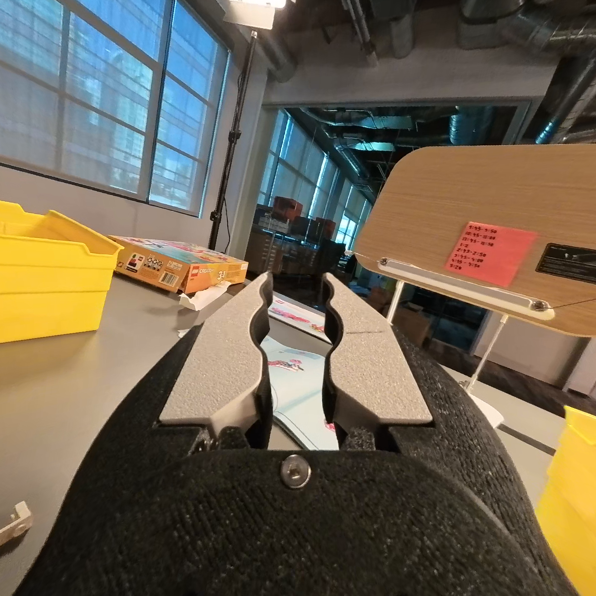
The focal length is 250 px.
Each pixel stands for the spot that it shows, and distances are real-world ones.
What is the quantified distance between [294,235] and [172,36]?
109.57 inches

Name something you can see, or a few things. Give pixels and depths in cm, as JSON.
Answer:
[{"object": "table", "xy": [80, 371], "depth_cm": 22.3}]

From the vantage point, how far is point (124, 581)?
0.038 meters

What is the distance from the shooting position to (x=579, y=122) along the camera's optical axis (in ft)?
8.174

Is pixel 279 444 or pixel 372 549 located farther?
pixel 279 444

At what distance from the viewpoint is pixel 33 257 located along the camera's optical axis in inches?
8.44

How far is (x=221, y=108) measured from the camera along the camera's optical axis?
323.4 cm

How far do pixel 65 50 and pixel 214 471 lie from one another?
11.387 feet

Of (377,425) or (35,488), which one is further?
(35,488)

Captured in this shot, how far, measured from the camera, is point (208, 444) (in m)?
0.063

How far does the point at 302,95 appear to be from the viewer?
9.925ft

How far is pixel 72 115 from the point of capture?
87.60 inches

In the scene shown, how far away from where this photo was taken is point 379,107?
3.199 m

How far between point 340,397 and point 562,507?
0.728 ft

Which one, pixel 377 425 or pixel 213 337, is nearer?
pixel 377 425

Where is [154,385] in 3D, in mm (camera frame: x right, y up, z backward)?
(-42, -25, -73)

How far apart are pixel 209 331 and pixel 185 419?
1.34 inches

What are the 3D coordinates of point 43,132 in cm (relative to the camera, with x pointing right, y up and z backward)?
(-214.7, 139.4, -210.8)
